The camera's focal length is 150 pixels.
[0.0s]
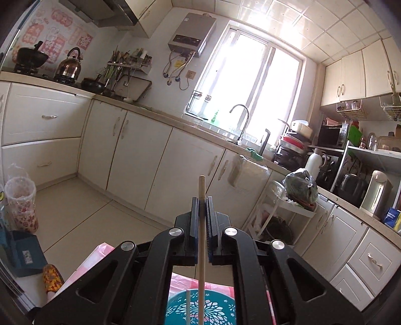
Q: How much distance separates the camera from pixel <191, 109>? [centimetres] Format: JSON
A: {"answer_cm": 153.2}
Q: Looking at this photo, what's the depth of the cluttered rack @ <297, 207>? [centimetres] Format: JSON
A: {"answer_cm": 75.0}
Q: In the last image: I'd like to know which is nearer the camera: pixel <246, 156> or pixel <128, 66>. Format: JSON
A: {"answer": "pixel <246, 156>"}
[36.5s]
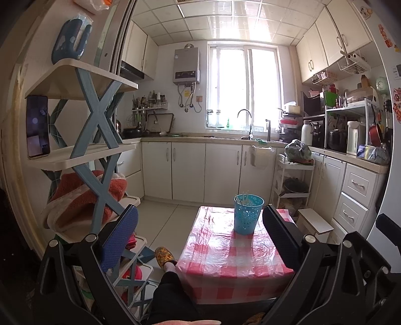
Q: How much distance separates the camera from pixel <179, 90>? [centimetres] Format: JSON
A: {"answer_cm": 199.2}
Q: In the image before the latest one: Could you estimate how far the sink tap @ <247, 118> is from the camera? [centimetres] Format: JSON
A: {"answer_cm": 138.5}
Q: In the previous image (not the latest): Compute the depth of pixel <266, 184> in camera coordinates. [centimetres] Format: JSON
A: {"answer_cm": 100.6}
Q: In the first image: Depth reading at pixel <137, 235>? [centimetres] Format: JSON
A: {"answer_cm": 90.7}
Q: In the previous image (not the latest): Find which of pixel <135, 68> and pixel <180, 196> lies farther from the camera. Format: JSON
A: {"answer": "pixel <135, 68>"}
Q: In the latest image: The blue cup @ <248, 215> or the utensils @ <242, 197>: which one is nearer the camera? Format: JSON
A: {"answer": "blue cup"}
